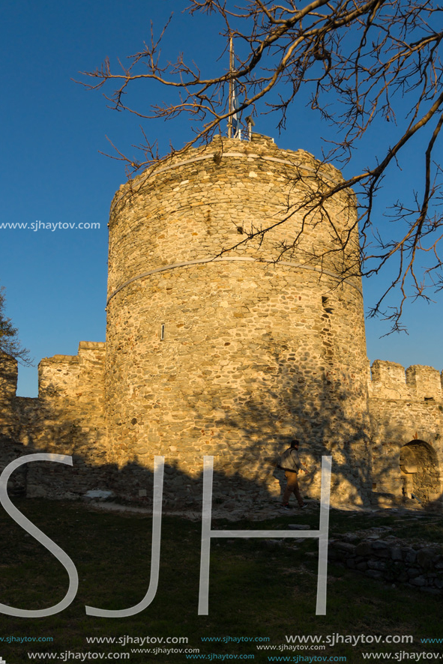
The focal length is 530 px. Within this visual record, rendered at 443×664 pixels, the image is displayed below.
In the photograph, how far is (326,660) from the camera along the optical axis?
470 centimetres

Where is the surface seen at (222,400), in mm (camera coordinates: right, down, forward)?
(16, 1463, 11227)

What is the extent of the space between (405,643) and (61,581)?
156 inches

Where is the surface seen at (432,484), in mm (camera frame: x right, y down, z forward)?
(6385, 4606, 15919)

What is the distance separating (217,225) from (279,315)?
8.24 ft

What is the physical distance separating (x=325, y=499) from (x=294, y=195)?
22.6 ft

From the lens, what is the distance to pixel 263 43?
4119 mm

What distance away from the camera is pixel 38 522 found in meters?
9.58

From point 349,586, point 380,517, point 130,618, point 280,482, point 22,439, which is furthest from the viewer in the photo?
point 22,439

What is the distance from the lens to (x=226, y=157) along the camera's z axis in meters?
12.4

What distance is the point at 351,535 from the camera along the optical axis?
24.9ft

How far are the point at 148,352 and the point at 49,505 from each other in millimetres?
3996

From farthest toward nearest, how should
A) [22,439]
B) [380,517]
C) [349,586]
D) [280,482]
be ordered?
1. [22,439]
2. [280,482]
3. [380,517]
4. [349,586]

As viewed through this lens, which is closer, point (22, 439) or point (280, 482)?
point (280, 482)

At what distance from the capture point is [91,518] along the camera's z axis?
409 inches

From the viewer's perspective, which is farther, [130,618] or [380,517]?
[380,517]

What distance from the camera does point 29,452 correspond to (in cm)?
1316

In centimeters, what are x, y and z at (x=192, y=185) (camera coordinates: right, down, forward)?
(-69, -347, 1242)

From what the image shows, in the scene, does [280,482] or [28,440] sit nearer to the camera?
[280,482]

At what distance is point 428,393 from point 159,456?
938cm

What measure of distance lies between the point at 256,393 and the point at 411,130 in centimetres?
762

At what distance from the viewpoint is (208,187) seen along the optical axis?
40.1 feet

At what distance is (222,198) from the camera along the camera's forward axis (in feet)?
39.7
